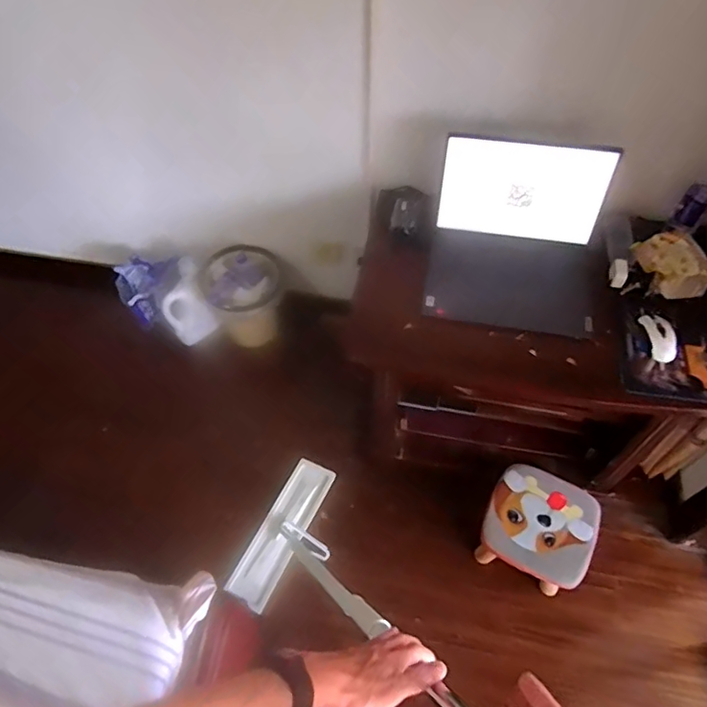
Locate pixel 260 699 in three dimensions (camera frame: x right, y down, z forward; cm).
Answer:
(-7.3, 26.9, 42.3)

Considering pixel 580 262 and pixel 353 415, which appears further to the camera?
pixel 353 415

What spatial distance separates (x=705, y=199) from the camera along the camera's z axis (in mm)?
1156

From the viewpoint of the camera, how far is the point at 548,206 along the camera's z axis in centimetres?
118.2

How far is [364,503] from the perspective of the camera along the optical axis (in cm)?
146.7

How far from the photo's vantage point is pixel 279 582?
4.562ft

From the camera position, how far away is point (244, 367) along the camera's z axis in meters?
1.730

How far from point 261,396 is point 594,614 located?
114.7 centimetres

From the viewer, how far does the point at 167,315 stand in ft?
5.442

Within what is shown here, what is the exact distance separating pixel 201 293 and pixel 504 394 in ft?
3.185

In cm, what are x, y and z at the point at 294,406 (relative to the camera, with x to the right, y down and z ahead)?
(-17.4, 15.7, 161.1)

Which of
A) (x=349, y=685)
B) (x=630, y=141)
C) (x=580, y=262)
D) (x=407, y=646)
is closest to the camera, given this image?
(x=349, y=685)

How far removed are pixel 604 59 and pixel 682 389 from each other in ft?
2.087

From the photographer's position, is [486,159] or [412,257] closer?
[486,159]

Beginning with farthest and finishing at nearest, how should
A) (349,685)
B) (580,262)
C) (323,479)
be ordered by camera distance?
(323,479) > (580,262) > (349,685)

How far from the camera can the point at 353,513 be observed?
58.06 inches

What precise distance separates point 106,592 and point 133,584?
6.1 centimetres

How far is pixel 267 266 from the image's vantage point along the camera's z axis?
159.9 centimetres

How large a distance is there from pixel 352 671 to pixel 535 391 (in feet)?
2.723

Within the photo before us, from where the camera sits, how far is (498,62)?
1.071 meters

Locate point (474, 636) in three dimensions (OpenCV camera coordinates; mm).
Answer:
(288, 672, 1292)

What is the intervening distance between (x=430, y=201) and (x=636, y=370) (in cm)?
56.0

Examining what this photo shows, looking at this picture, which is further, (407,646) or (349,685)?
(407,646)
